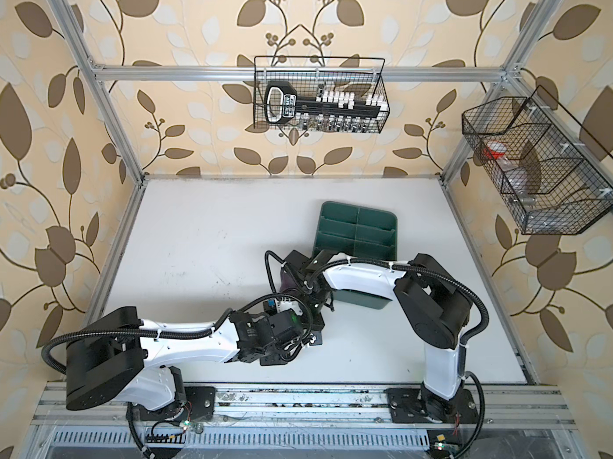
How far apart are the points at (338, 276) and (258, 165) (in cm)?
68.9
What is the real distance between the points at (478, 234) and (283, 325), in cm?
82.5
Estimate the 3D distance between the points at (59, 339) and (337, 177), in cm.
101.2
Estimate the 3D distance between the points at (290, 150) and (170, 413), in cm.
85.9
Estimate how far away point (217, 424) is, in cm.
72.7
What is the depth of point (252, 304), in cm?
70.2
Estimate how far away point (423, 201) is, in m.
1.165
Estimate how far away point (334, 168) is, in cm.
123.3
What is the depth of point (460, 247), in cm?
104.1
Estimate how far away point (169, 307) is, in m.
0.784
